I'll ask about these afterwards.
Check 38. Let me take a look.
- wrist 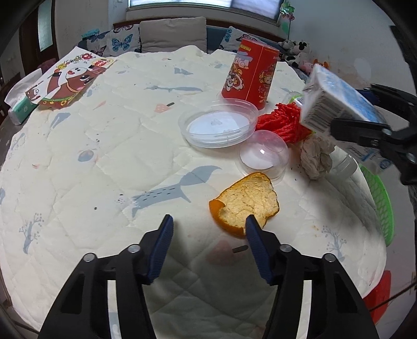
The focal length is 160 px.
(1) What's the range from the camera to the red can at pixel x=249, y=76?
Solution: It's about 18.3 centimeters away.
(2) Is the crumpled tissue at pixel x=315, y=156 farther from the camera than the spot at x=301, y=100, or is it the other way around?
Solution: the spot at x=301, y=100
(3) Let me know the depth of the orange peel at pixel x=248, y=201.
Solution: Somewhere near 14.6 centimeters.
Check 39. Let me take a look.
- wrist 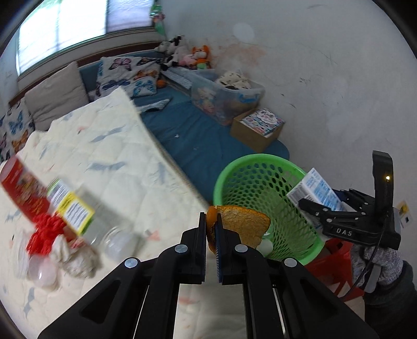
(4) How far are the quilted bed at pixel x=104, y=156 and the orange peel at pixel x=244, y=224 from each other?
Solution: I get 28.4 centimeters.
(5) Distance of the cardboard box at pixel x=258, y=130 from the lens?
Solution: It's roughly 80.5 centimeters from the lens.
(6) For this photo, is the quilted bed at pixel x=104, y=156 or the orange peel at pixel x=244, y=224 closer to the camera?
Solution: The orange peel sits closer.
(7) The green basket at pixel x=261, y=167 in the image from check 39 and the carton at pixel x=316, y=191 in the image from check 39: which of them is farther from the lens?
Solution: That's the green basket.
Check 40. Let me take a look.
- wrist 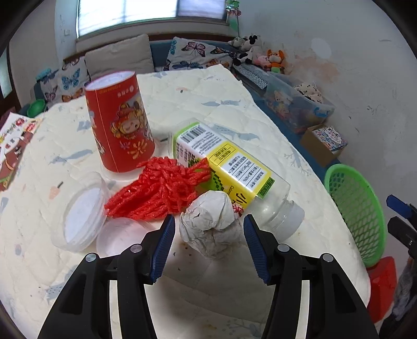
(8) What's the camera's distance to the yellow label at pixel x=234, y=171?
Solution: Depth: 13.9 centimeters.
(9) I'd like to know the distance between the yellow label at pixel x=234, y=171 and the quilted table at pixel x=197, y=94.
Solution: The distance is about 27.6 centimeters.
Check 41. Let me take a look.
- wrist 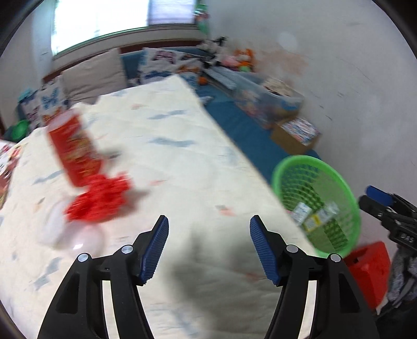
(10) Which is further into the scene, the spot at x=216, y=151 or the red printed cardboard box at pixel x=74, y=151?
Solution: the spot at x=216, y=151
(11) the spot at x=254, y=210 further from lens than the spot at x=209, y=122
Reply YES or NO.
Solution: NO.
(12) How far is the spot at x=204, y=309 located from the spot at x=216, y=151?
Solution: Just about 24.3 centimeters.
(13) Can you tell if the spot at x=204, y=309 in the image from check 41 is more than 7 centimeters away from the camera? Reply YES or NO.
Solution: YES.
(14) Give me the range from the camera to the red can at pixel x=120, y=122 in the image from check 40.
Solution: Around 13.2 centimeters.
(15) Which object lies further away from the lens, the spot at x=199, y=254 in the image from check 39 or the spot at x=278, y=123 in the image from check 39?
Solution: The spot at x=278, y=123 in the image from check 39 is further.
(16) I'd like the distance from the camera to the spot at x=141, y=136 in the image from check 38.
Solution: It's 18.3 centimeters away.
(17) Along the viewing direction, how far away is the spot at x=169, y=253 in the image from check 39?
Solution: Around 7.4 centimeters.
